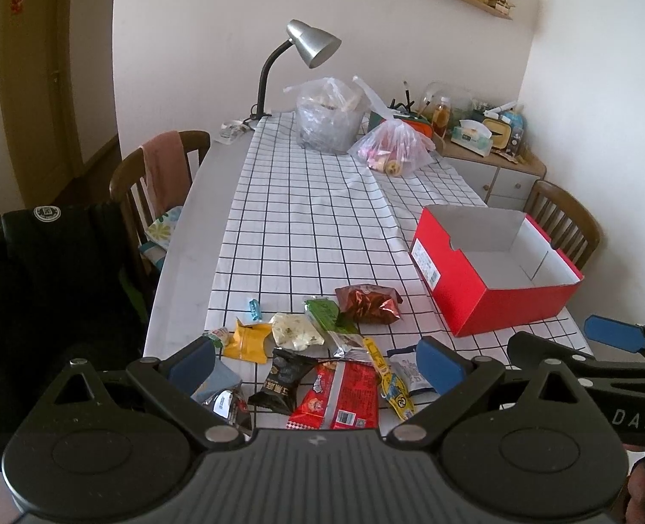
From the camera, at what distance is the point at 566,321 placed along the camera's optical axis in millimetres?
500

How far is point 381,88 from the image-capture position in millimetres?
1164

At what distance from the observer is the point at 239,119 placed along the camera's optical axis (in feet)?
3.796

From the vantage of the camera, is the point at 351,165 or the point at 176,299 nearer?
the point at 176,299

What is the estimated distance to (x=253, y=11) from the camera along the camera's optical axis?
88.6 centimetres

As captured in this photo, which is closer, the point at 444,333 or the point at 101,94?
the point at 444,333

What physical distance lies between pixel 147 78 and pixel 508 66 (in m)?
1.592

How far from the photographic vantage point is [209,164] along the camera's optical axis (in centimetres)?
79.1

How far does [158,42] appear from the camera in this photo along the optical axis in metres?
0.878

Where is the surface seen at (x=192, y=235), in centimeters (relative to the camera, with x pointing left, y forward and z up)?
(23.8, 55.5, 4.9)

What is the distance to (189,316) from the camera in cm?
42.0

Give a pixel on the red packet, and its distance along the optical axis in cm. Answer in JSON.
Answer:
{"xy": [341, 395], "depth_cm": 33.1}

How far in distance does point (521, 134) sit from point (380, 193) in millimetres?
980

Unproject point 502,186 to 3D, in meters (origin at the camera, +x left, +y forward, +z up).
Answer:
(-0.759, 1.169, 0.317)

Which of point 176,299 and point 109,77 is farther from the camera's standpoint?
point 109,77

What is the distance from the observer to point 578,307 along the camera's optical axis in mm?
969

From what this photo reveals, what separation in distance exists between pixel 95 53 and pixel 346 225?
274.0 centimetres

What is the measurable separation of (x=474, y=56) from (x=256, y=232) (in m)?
1.280
